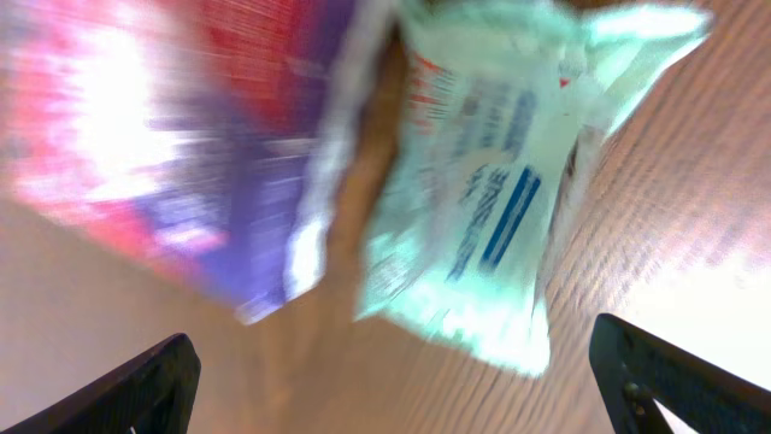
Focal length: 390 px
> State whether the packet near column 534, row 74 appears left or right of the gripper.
Right
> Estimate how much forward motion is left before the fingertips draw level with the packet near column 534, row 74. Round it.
~0.09m
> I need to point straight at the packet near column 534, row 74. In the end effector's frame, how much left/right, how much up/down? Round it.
Right: 0.06m / up: 0.06m
